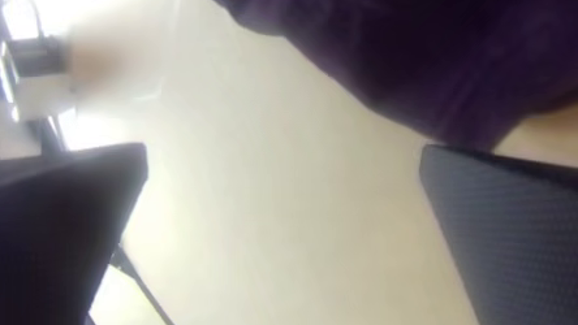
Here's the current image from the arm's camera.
What distance separates the spot at <399, 99> from the camera, in centimetres? A rough figure will do. Say it as you would aloud.
Fourteen centimetres
Is the spot at <306, 250> nearer to the camera than the spot at <449, 312>, or the other way round?
The spot at <449, 312>
distance camera the spot at <220, 313>
Report lengths in centimetres. A rough figure will do. Say it as you would aloud.
Thirty-three centimetres
What's the depth of the spot at <384, 27> in this frame, in centimetres? A rough figure will do. Say it as you would aloud.
Thirteen centimetres
Of the spot at <251, 125> and the spot at <536, 94>, which one is farther from the camera?
The spot at <251, 125>
